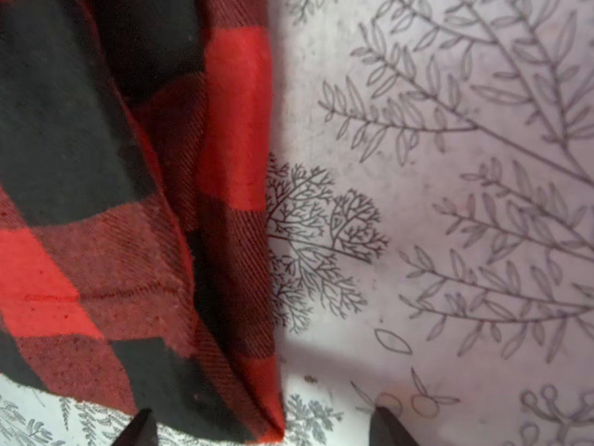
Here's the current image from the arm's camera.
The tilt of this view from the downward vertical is 28°.
